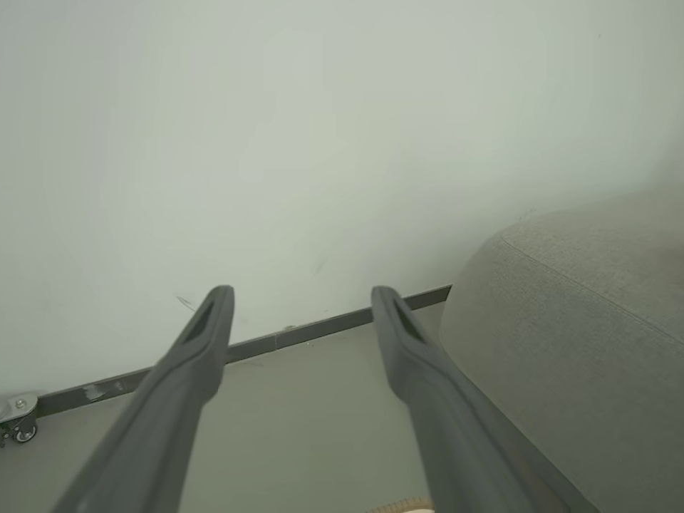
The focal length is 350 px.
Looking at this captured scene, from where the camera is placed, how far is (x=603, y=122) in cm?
89.5

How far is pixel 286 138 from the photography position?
0.590m

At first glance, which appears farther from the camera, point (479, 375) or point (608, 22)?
point (608, 22)

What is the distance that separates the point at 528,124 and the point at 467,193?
0.626ft

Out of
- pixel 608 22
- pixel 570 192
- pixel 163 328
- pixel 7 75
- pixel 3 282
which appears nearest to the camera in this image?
pixel 7 75

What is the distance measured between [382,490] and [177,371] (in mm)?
603

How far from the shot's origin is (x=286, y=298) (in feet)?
2.442

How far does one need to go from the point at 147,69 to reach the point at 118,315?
1.374 ft

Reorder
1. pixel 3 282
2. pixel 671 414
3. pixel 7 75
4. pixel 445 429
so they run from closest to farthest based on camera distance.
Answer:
1. pixel 445 429
2. pixel 671 414
3. pixel 7 75
4. pixel 3 282

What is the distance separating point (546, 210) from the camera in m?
0.973

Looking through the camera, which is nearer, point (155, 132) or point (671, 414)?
point (671, 414)

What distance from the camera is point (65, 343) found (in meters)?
0.573

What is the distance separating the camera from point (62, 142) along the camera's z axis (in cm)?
45.1

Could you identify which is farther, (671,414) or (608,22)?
(608,22)

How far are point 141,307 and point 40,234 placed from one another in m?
0.201

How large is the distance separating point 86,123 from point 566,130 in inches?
38.35

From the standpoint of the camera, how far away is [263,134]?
570 mm

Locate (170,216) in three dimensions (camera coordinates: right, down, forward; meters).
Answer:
(-0.287, -0.067, 0.562)

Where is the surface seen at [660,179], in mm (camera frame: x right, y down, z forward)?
(999, -243, 1142)

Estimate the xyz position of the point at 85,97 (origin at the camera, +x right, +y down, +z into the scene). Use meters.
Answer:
(-0.351, -0.219, 0.443)

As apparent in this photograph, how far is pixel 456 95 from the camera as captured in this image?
689 mm

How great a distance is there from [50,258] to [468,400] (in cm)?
65.8

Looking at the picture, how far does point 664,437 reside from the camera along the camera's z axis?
0.353m
